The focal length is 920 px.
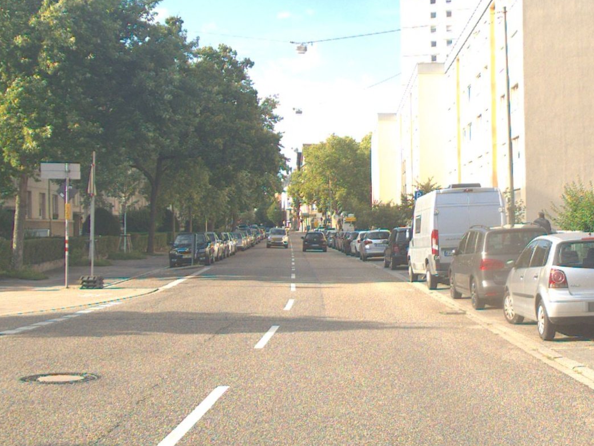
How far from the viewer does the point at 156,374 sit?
10.0 meters

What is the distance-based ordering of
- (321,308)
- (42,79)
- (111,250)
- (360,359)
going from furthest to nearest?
1. (111,250)
2. (42,79)
3. (321,308)
4. (360,359)

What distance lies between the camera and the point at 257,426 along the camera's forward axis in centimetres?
742

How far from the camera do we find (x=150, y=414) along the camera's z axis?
7.84 meters

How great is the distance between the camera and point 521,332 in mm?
13820

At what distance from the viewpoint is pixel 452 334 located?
1383 cm

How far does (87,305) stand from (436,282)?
9239 millimetres

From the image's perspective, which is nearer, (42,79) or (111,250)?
(42,79)

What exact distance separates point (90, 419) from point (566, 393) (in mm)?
4328

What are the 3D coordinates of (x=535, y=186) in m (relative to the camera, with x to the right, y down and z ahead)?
(12.52, -1.87, 47.54)

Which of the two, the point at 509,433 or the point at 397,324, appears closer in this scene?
the point at 509,433

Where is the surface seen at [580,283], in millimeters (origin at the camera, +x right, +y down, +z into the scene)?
(3937, 803, 12526)

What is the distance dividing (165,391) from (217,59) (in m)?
49.6

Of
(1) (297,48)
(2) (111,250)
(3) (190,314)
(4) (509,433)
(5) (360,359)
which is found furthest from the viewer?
(2) (111,250)

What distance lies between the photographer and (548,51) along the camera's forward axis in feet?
156

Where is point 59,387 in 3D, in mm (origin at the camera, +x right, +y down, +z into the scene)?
(-2272, 1507, 9177)

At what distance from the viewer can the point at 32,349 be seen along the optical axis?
12.1 meters

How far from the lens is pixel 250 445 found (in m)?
6.79

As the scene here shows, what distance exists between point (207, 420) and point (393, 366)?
11.6ft

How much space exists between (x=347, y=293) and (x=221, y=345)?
10630 mm

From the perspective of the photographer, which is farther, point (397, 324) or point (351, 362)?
point (397, 324)

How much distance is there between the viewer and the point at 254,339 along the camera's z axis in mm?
12900

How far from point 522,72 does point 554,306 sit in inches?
1467
